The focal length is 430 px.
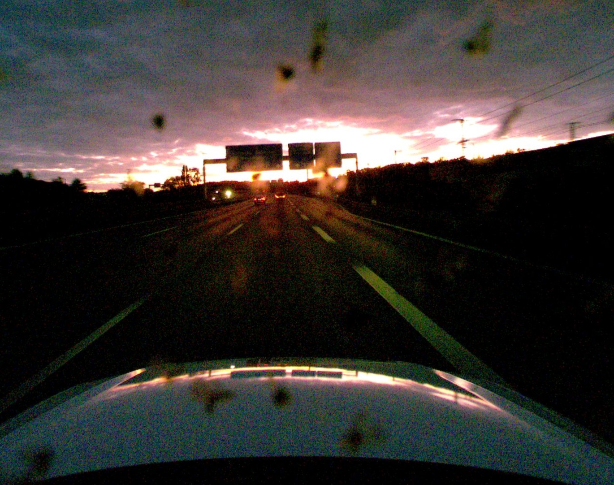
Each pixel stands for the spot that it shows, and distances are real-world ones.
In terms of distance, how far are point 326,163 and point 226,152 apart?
52.7 feet

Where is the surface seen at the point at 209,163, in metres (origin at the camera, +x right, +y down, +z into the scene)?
(-15.64, -12.30, 67.29)

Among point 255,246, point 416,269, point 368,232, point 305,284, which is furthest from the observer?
point 368,232

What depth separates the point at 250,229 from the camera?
19.7 m

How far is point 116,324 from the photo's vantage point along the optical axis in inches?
211

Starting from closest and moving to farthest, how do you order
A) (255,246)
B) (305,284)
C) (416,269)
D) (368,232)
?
1. (305,284)
2. (416,269)
3. (255,246)
4. (368,232)

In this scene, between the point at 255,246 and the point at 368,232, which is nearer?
the point at 255,246

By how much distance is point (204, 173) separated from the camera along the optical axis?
6721cm

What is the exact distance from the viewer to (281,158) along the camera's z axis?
222ft

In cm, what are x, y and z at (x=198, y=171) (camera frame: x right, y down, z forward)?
(-1713, -1080, 6627)

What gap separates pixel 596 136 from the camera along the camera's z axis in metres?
29.9

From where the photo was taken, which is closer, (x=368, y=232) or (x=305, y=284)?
(x=305, y=284)

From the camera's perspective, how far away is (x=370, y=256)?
36.1 feet

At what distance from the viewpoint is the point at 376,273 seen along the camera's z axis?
28.2 ft

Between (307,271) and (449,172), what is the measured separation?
47.0 m

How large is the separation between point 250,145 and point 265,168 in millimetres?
4146

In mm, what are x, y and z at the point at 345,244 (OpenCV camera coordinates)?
(1143, 36, 13655)

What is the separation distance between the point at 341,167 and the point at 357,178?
3.10m

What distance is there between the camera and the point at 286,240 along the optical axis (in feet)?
49.3

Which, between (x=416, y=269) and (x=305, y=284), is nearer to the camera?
(x=305, y=284)

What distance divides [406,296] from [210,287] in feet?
10.4

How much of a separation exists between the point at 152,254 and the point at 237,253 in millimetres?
2447

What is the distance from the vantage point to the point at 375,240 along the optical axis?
14.6m
